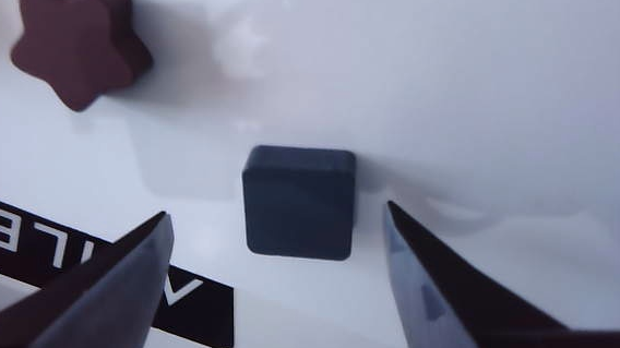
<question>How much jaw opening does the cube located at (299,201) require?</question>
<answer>1.2 in.</answer>
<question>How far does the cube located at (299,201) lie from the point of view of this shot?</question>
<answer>5.3 in.</answer>
